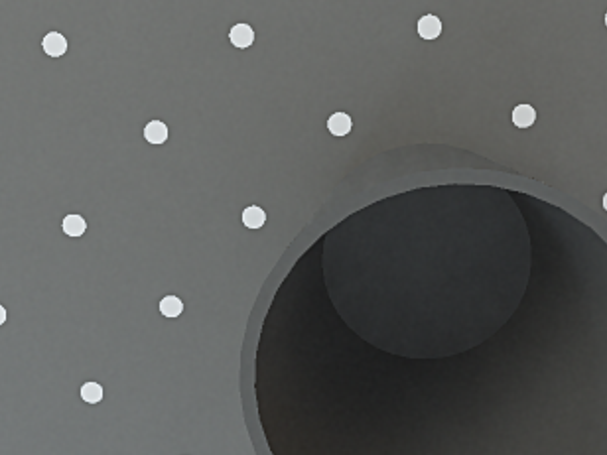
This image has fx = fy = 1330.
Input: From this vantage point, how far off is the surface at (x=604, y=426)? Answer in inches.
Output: That's 10.9 inches.
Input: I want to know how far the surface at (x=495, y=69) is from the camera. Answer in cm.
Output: 33.0 centimeters, roughly.
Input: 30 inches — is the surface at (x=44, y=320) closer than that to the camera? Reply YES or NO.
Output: YES
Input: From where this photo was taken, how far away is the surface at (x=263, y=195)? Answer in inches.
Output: The camera is 13.4 inches from the surface at (x=263, y=195).
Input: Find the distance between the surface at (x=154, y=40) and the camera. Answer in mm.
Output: Estimated at 330 millimeters.
